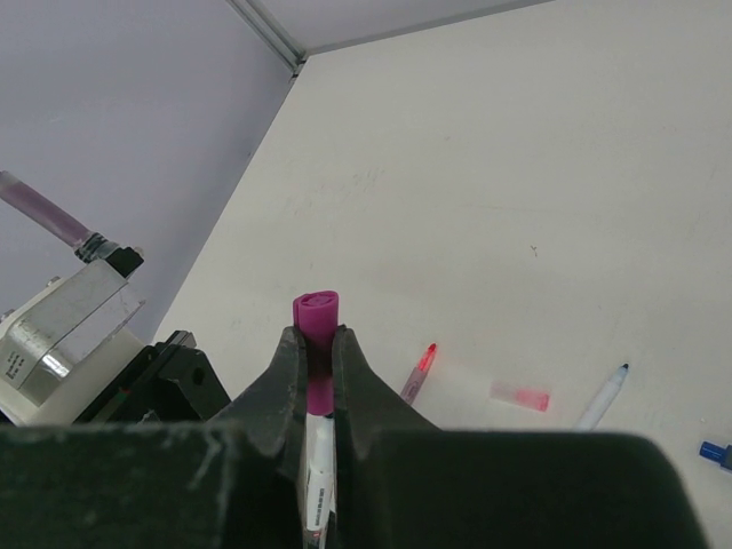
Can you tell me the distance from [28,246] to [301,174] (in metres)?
0.384

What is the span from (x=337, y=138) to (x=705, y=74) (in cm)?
39.3

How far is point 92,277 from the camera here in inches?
6.52

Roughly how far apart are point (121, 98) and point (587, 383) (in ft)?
2.263

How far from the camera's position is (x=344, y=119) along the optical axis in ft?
2.185

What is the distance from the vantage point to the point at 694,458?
0.298 m

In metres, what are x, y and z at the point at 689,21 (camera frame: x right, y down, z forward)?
(0.270, -0.213, 0.436)

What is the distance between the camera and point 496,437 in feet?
0.115

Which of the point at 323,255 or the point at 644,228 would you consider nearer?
the point at 644,228

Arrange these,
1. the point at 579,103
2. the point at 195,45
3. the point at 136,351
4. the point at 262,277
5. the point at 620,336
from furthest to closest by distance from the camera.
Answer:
1. the point at 195,45
2. the point at 262,277
3. the point at 579,103
4. the point at 620,336
5. the point at 136,351

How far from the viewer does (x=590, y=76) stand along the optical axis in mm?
468

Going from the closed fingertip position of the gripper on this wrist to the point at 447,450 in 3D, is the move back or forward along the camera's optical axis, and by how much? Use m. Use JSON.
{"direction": "back", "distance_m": 0.115}

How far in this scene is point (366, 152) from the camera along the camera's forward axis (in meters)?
0.607

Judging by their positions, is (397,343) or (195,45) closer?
(397,343)

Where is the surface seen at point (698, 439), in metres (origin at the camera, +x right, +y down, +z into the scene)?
(0.193, 0.097, 0.301)

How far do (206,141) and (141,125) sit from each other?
0.364 feet

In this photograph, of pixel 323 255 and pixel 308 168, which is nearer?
pixel 323 255

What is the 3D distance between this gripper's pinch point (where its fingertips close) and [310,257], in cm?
43.0

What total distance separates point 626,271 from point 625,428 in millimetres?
112

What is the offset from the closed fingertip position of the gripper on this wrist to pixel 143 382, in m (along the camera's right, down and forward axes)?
(-0.081, 0.026, 0.051)

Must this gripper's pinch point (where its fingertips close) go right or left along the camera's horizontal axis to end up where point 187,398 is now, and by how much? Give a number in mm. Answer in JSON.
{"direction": "left", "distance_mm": 63}

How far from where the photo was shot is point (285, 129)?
29.36 inches

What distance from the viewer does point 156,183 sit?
2.458 feet

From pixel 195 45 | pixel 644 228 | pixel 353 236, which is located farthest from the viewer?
pixel 195 45

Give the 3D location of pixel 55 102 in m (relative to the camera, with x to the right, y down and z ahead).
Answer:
(-0.415, -0.230, 0.626)

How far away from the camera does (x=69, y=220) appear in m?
0.180
